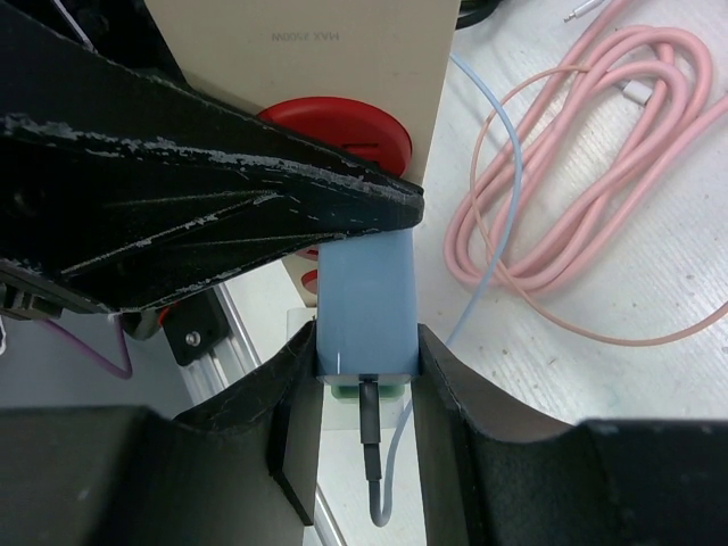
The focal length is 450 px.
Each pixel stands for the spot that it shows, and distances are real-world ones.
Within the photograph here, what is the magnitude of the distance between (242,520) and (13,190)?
0.067 m

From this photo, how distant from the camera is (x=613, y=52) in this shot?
9.77 inches

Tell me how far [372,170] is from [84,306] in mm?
71

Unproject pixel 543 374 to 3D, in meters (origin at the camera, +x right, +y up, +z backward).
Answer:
(0.107, -0.059, -0.279)

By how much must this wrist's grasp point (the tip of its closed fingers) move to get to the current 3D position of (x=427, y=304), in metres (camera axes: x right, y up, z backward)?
(0.040, 0.001, -0.168)

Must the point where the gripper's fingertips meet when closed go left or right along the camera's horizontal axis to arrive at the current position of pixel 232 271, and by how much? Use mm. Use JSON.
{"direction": "left", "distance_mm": 34}

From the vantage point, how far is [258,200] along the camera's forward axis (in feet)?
0.303

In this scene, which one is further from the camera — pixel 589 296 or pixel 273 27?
pixel 589 296

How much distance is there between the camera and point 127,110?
65 mm

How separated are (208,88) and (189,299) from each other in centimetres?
36.9

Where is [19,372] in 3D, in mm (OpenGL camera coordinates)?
(-466, -122, -583)

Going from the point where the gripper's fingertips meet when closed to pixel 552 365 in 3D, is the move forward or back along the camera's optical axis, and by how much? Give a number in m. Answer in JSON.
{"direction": "forward", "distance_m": 0.127}

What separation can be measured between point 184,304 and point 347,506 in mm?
231

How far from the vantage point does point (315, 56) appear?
0.074 metres

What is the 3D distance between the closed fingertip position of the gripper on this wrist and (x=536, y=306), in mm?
159

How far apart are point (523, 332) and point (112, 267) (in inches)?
9.62

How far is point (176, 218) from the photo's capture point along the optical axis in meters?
0.091

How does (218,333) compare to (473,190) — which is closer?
(473,190)

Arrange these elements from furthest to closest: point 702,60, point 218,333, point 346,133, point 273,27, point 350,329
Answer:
point 218,333 > point 702,60 > point 350,329 > point 346,133 > point 273,27

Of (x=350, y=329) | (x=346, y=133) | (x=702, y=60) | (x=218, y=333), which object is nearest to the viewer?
(x=346, y=133)

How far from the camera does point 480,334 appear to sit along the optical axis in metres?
0.299

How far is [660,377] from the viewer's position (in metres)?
0.249

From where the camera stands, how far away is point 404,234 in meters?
0.123

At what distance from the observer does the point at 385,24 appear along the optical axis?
70 millimetres

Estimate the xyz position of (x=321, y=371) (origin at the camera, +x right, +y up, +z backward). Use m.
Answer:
(-0.013, -0.024, -0.116)

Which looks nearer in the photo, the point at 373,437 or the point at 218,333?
the point at 373,437
